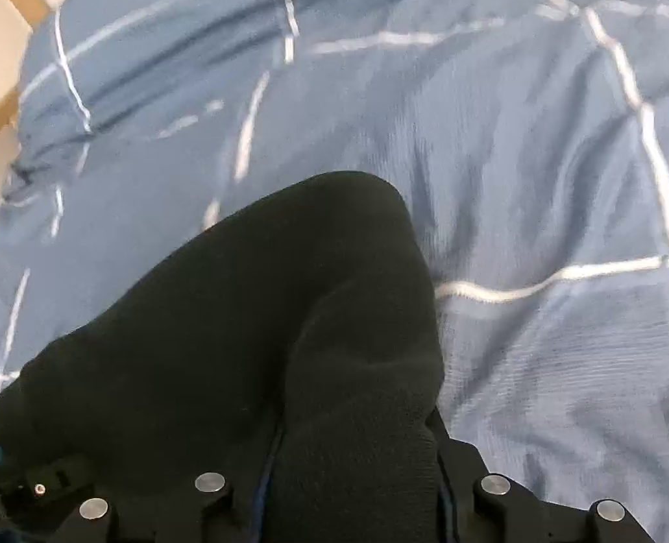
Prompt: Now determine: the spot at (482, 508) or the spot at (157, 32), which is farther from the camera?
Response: the spot at (157, 32)

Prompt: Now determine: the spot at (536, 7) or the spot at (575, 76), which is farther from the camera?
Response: the spot at (536, 7)

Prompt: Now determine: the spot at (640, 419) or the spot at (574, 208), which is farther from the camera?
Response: the spot at (574, 208)

